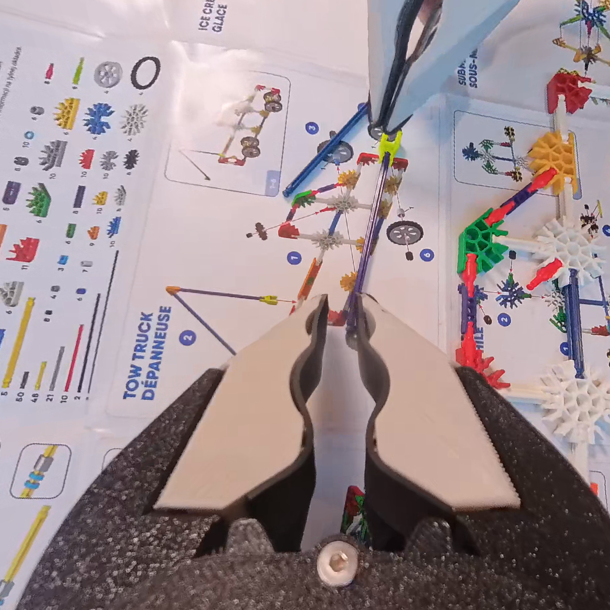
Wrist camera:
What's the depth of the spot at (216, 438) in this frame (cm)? The z-distance from the camera to the spot at (216, 438) is 7.7 centimeters.
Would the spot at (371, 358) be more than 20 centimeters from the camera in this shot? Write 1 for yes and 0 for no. 0
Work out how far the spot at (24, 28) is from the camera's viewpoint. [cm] The camera sees the spot at (24, 28) at a depth of 20.4 centimeters.
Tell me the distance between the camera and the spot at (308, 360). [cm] The spot at (308, 360) appears at a camera distance of 10.0 centimeters.
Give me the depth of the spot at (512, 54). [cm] In camera coordinates, the spot at (512, 54) has a depth of 21.3 centimeters.
